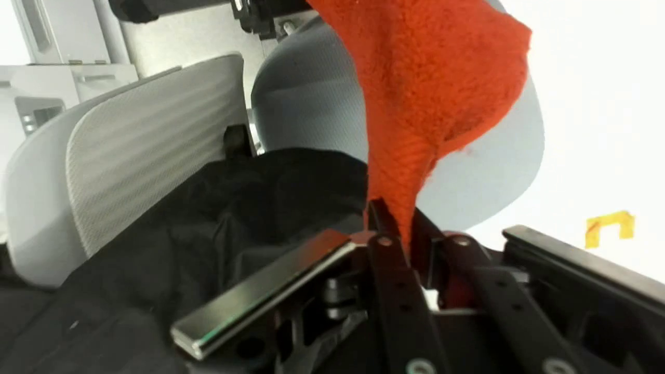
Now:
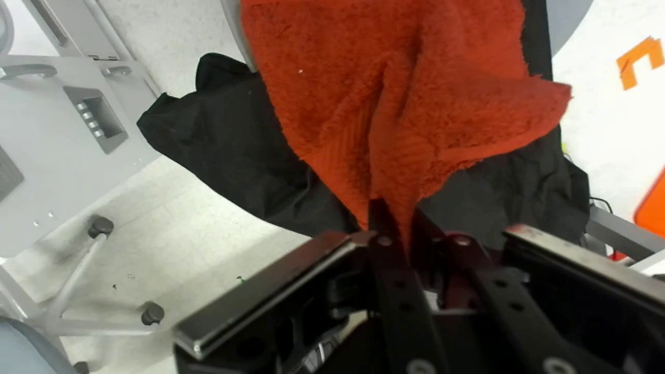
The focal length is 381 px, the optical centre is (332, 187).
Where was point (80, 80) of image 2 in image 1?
[41, 89]
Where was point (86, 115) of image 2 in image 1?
[30, 127]
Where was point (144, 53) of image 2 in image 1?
[144, 56]
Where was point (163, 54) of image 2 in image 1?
[161, 63]
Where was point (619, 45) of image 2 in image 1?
[593, 206]
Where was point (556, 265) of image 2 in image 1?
on the gripper
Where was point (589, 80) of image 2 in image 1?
[554, 227]
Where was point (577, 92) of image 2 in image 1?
hidden
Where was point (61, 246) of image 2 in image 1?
hidden
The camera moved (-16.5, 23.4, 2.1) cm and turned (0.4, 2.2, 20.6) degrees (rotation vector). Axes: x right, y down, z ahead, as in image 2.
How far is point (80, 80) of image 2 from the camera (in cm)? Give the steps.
Same point in image 1: (41, 89)
Lens distortion: small
Corrected for the turn = (41, 89) rotated by (-0.4, -2.2, -20.6) degrees = (1, 203)
Disparity in y = 203 - 80 = 123 px
Pixels from centre = 203 - 187 = 16 px
Depth = (focal length * move down - pixels from centre * move ahead) / disparity = (381 * 23.4 - 16 * 2.1) / 123 = (8915.4 - 33.6) / 123 = 8881.8 / 123 = 72.2 cm
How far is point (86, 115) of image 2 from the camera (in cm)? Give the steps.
Same point in image 1: (30, 127)
Lens distortion: small
Corrected for the turn = (30, 127) rotated by (-0.4, -2.2, -20.6) degrees = (4, 244)
Disparity in y = 244 - 115 = 129 px
Pixels from centre = 244 - 187 = 57 px
Depth = (focal length * move down - pixels from centre * move ahead) / disparity = (381 * 23.4 - 57 * 2.1) / 129 = (8915.4 - 119.7) / 129 = 8795.7 / 129 = 68.2 cm
